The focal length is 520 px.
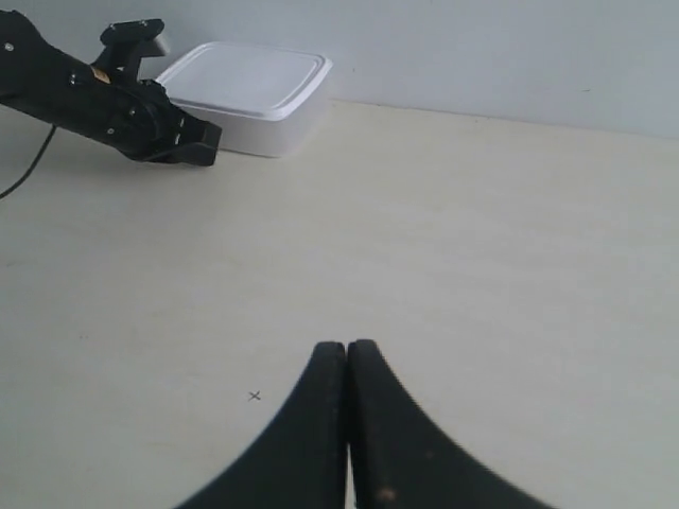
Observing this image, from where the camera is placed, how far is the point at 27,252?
0.53m

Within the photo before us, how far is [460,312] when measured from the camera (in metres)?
0.43

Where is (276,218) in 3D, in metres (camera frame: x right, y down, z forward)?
(-0.063, -0.017, 0.533)

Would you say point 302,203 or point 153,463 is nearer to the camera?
point 153,463

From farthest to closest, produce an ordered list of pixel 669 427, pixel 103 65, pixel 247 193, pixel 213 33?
pixel 213 33
pixel 247 193
pixel 103 65
pixel 669 427

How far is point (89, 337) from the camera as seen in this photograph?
0.45 meters

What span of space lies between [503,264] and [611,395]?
0.441 feet

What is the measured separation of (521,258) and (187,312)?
29.7cm

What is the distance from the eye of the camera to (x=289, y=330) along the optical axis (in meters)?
0.43

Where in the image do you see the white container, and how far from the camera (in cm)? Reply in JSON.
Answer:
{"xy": [249, 91], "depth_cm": 60.1}

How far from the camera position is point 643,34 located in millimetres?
477

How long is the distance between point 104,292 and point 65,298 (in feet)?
0.12

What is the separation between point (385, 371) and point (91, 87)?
43.2cm

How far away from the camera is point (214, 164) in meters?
0.61

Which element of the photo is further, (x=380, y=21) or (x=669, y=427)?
(x=380, y=21)

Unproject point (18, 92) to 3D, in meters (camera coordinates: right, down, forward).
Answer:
(-0.236, -0.106, 0.391)

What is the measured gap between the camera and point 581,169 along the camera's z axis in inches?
21.20

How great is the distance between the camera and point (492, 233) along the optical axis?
48.8cm
